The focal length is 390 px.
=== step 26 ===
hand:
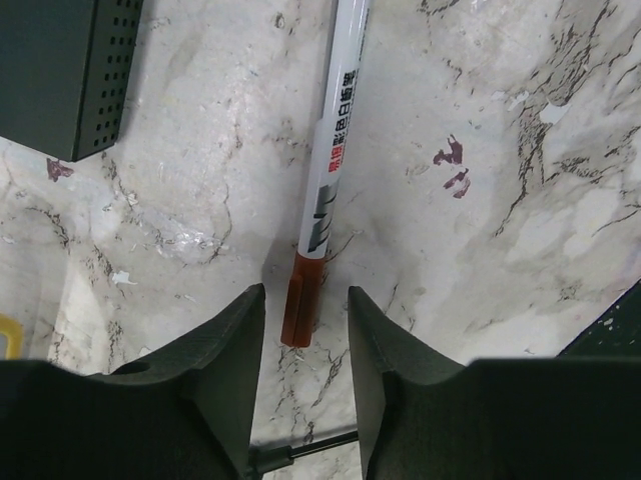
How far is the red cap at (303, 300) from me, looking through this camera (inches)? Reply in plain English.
It's roughly 5.9 in from the lens.
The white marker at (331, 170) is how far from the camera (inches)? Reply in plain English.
Close to 5.0 in.
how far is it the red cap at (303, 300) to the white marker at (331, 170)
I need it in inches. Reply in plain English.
Estimated: 2.0 in.
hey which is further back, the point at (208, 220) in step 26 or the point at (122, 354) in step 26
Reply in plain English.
The point at (122, 354) in step 26, I'd say.
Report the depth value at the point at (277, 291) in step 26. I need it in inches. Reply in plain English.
The camera is 6.2 in from the point at (277, 291) in step 26.
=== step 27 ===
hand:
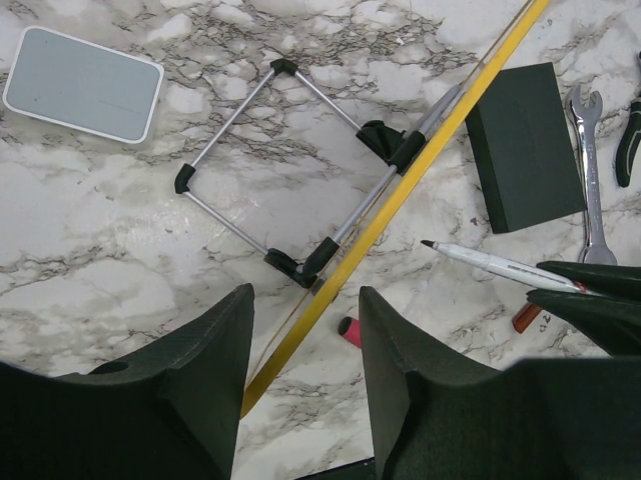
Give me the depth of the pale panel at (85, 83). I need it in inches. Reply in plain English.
I'd estimate 12.1 in.
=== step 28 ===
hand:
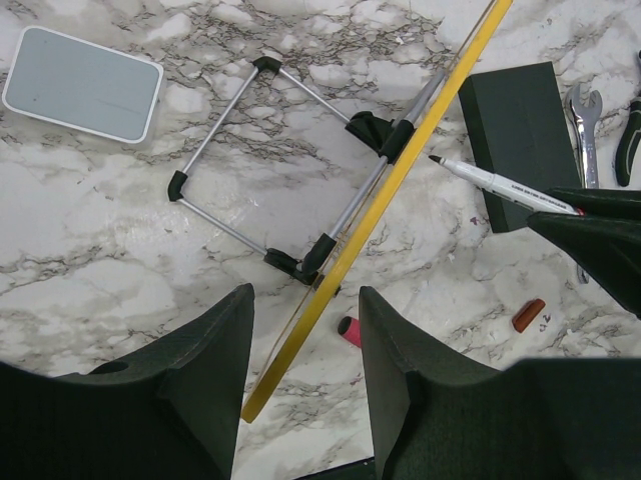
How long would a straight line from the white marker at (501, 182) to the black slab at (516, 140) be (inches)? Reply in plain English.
8.4 in
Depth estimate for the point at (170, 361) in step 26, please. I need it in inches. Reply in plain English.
Close to 3.1 in.
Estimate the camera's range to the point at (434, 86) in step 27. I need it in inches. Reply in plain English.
Its depth is about 15.6 in.
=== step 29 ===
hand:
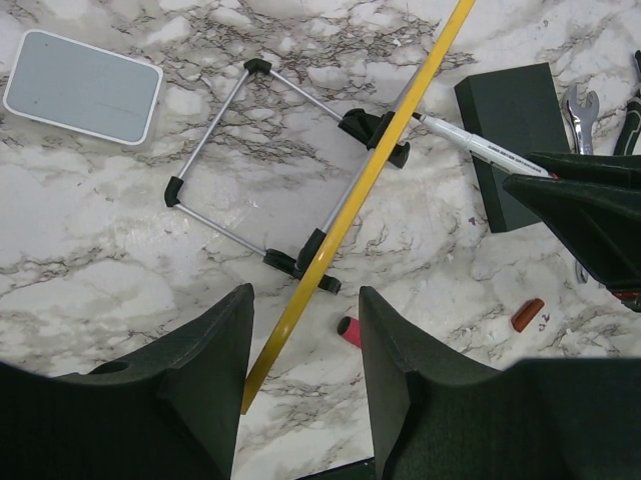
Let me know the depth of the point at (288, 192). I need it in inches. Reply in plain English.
That's 14.2 in.
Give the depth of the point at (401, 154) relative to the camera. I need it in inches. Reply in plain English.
Roughly 14.6 in.
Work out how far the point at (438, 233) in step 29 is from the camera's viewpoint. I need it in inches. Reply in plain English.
Close to 15.5 in.
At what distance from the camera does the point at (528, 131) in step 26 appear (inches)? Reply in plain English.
Close to 5.0 in.
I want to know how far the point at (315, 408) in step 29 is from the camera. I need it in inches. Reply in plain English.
Estimated at 14.2 in.
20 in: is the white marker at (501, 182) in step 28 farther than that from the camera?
no
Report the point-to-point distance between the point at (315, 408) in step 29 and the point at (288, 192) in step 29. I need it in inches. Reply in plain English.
About 7.9 in apart.
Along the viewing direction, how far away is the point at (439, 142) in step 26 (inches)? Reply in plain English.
The point at (439, 142) in step 26 sits about 5.1 in away.
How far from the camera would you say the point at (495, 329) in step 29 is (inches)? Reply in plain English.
Looks like 15.9 in.
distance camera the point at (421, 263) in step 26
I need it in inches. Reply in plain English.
I'd say 5.9 in.
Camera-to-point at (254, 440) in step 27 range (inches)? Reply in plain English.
Maybe 13.6 in.
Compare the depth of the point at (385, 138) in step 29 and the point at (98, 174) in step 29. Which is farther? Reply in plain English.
The point at (98, 174) in step 29 is deeper.
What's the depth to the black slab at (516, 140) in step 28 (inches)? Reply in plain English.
It's about 15.2 in away.
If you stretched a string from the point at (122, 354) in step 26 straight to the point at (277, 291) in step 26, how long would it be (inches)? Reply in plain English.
Approximately 3.1 in.
